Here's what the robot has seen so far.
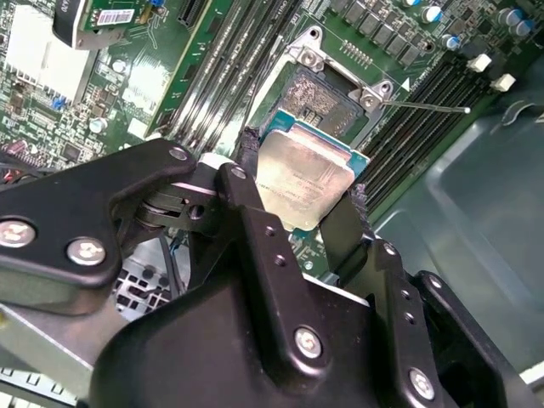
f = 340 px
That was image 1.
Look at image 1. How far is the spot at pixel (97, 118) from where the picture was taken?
Maybe 23.1 centimetres.
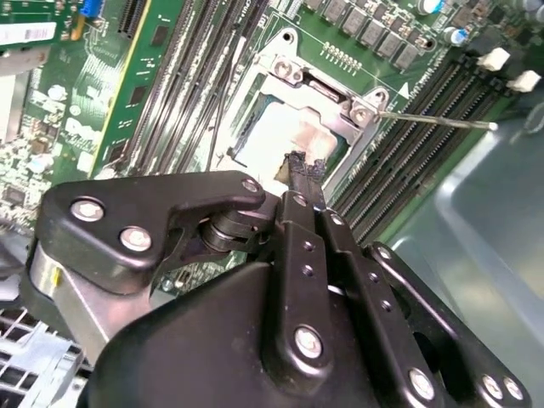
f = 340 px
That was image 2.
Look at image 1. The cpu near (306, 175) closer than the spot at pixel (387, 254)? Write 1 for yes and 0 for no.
0
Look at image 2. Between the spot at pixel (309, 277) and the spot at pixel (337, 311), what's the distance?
The distance is about 1.3 centimetres.
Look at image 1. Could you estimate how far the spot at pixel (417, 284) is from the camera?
About 11.3 centimetres.
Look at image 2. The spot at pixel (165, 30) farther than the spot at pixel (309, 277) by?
6.9 centimetres behind.
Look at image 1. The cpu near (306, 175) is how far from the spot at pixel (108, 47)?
roughly 15.9 centimetres
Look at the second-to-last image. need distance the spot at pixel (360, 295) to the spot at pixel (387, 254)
I'd say 2.2 centimetres.
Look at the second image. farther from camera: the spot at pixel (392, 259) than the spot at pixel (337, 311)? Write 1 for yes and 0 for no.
1
